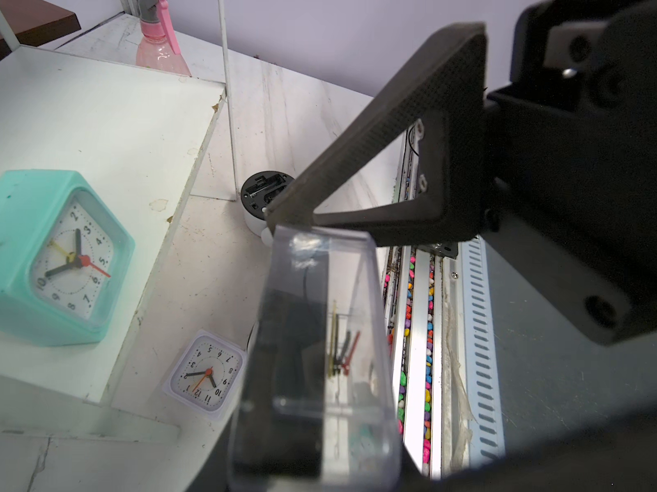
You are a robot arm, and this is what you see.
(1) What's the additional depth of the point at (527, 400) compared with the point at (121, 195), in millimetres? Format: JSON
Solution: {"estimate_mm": 155}
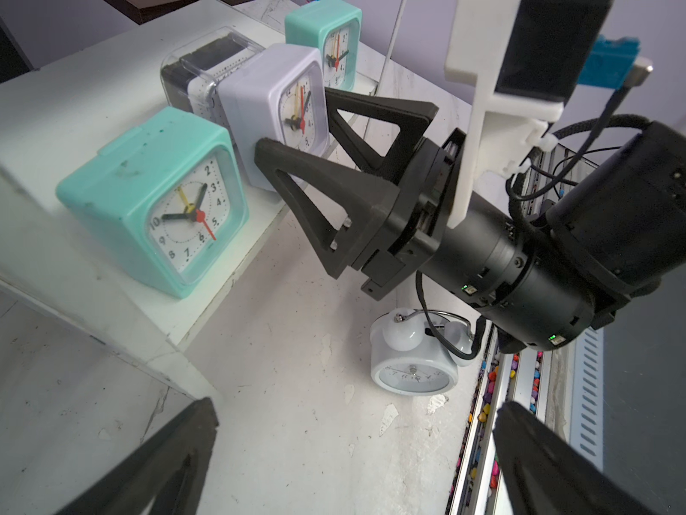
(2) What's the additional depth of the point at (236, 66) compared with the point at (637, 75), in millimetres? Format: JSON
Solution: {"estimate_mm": 69}
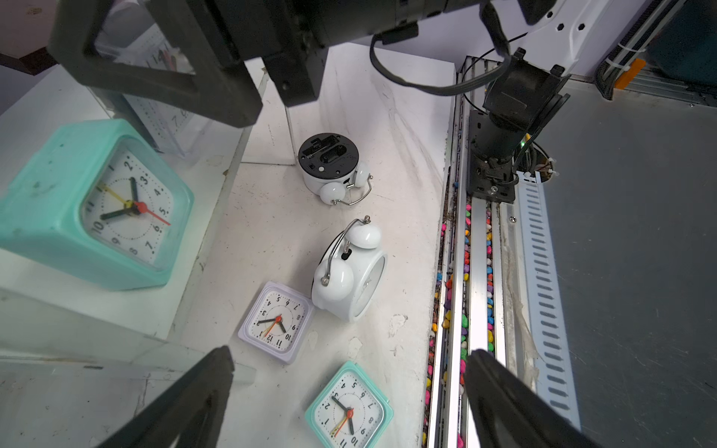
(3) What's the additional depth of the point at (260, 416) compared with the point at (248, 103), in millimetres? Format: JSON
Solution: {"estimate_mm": 142}
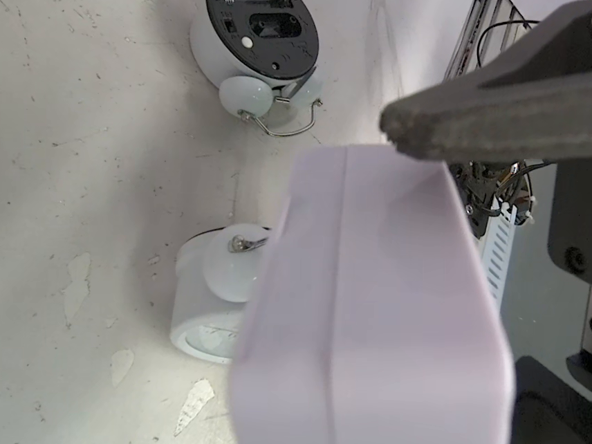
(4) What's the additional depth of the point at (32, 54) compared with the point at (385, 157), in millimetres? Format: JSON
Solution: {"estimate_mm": 217}
